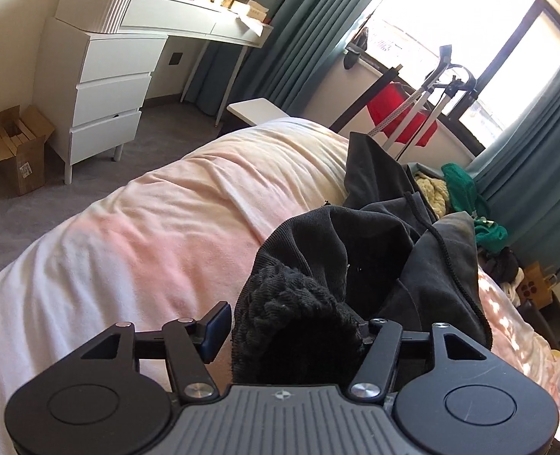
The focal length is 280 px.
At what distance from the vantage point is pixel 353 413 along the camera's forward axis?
0.051 m

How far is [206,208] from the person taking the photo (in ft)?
0.977

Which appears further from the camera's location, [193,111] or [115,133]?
[193,111]

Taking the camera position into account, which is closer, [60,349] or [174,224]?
[60,349]

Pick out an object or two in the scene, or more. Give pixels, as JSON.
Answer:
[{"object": "black cotton sweatpants", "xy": [375, 237]}, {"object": "drawcord", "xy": [448, 256]}]

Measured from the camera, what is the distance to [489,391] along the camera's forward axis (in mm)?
48

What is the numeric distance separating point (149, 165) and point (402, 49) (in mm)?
1755

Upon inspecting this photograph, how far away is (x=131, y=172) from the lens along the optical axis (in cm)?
118.6

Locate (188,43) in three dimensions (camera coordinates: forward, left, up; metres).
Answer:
(1.485, 0.592, 1.196)

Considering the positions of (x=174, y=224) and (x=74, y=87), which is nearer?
(x=174, y=224)

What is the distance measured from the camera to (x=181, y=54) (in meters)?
1.518

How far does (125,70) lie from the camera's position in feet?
2.632

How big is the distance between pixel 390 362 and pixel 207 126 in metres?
1.941

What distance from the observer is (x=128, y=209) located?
254mm

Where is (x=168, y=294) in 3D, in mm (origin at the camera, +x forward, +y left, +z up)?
(201, 85, -50)

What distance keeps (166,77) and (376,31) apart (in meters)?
1.457

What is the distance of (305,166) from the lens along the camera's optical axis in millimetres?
467

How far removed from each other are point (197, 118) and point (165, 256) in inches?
72.33
